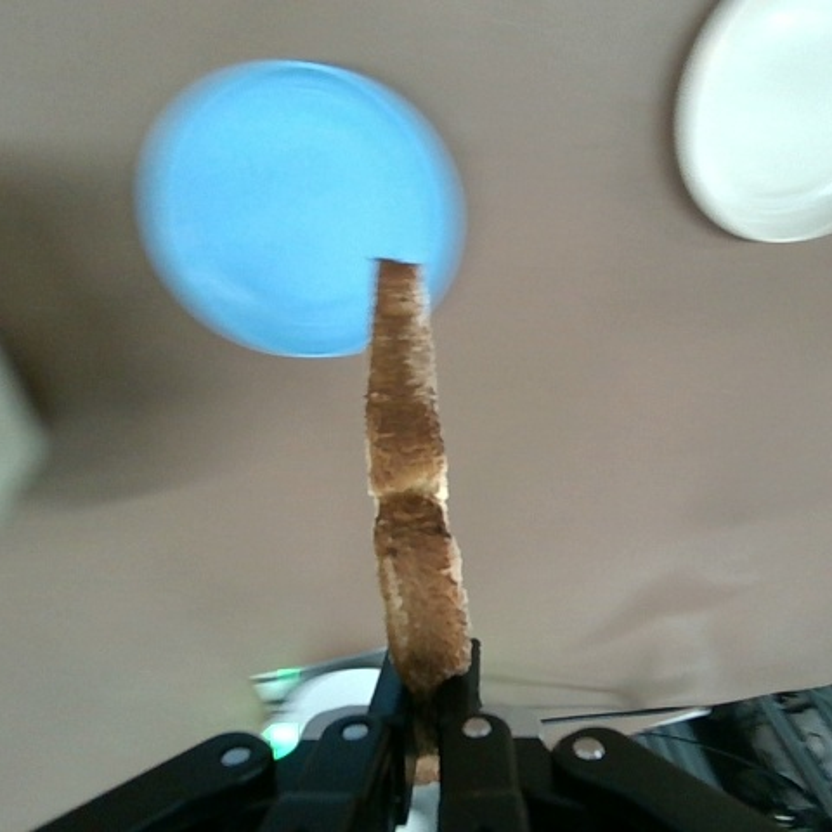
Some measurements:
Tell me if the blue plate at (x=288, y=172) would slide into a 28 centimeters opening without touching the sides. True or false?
True.
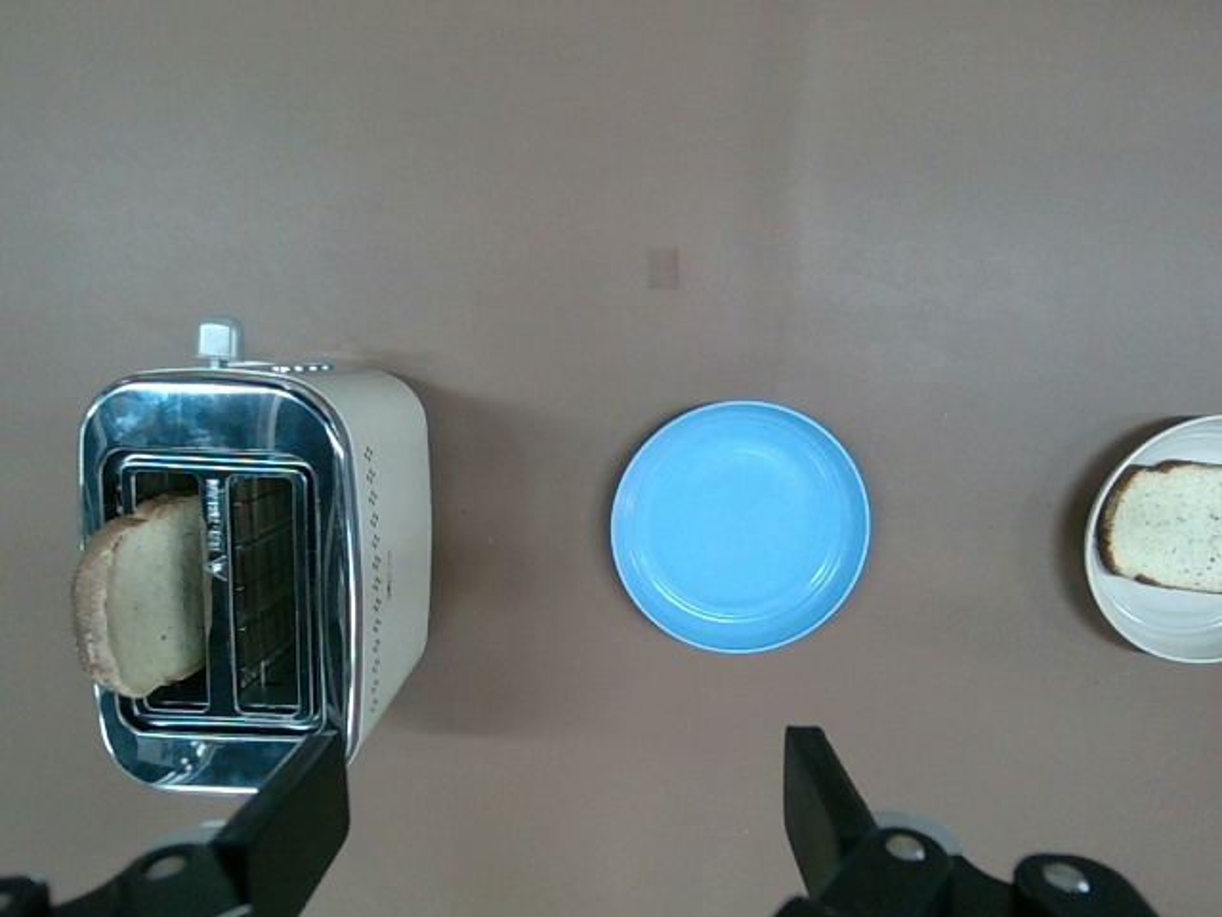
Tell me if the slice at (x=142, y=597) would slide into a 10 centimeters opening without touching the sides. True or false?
True.
